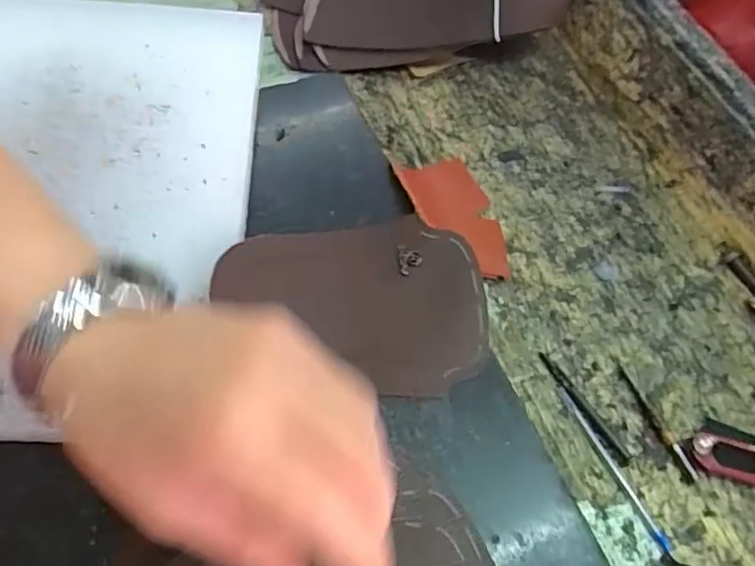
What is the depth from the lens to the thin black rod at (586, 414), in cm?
34.9
